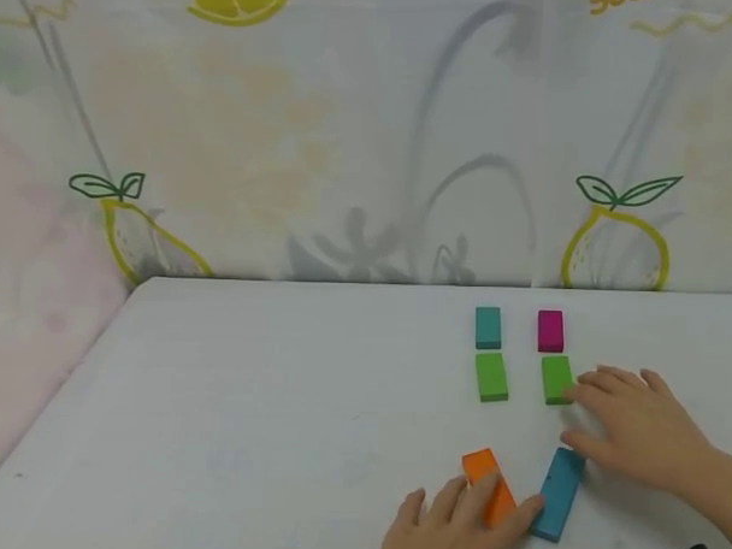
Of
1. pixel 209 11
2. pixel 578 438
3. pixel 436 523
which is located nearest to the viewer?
pixel 436 523

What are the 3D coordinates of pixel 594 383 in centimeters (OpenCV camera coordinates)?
(20.3, 11.0, 47.7)

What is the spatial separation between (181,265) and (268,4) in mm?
375

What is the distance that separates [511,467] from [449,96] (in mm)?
393

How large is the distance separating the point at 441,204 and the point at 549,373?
24.0 cm

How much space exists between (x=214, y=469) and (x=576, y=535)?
0.33 metres

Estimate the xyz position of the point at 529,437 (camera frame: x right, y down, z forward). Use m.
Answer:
(0.153, 0.173, 0.516)

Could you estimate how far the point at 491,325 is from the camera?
0.63 meters

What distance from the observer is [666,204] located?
57.3 centimetres

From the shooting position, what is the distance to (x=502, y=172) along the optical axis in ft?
1.97

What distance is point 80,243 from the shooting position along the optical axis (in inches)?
28.38

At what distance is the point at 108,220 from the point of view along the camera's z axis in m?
0.77

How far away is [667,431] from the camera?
38.5 centimetres

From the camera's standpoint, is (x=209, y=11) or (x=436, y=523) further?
(x=209, y=11)

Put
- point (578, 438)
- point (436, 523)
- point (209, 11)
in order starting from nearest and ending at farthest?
1. point (436, 523)
2. point (578, 438)
3. point (209, 11)

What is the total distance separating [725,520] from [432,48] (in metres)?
0.49

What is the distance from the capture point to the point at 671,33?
1.539ft

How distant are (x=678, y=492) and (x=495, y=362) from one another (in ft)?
0.84

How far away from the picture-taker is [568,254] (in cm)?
65.0

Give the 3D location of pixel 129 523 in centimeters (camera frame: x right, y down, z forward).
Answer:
(-18.9, 23.2, 53.3)

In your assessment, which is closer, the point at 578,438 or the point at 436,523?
the point at 436,523

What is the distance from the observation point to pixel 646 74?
49.8cm
